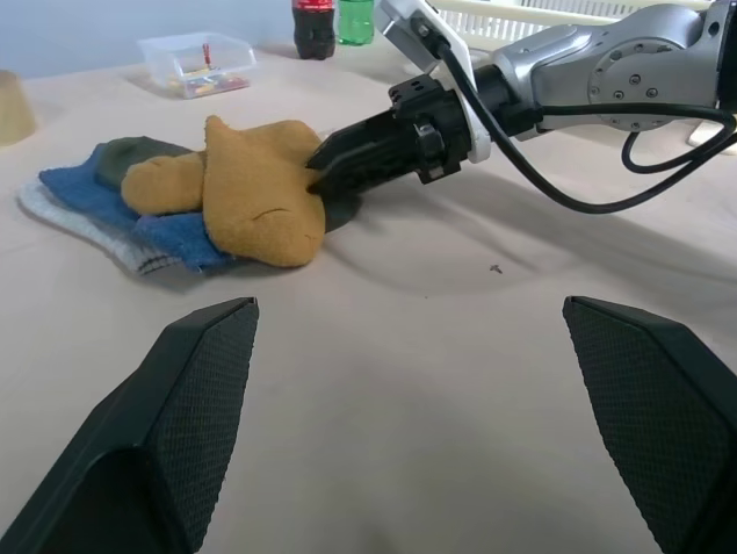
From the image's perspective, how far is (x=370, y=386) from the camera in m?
0.191

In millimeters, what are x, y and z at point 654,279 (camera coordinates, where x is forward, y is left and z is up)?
(255, -161, -1)

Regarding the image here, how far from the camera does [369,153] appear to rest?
0.886 feet

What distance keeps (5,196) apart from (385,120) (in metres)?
0.276

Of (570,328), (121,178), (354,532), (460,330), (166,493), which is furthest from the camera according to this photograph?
(121,178)

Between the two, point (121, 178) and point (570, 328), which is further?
point (121, 178)

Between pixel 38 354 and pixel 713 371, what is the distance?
0.801 ft

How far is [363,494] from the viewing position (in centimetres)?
15.3

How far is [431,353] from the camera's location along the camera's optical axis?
207 millimetres

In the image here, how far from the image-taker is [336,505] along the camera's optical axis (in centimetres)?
15.0

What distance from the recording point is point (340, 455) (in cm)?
16.5

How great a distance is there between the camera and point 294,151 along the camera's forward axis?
298 mm

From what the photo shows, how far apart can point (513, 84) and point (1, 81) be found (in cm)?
42.9

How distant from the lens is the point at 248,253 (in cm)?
24.4

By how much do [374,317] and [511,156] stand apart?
0.394 ft

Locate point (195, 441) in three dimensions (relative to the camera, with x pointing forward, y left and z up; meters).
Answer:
(0.069, 0.026, -0.025)

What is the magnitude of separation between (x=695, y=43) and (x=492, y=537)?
0.249 meters

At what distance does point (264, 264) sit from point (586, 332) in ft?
0.647

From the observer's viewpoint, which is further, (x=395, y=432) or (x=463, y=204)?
(x=463, y=204)

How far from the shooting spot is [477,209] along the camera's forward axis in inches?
12.28

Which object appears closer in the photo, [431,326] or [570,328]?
[570,328]

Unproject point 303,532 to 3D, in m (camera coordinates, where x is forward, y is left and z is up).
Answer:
(0.143, 0.020, -0.080)

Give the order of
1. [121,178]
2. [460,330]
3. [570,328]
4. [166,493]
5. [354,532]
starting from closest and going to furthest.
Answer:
[166,493]
[570,328]
[354,532]
[460,330]
[121,178]
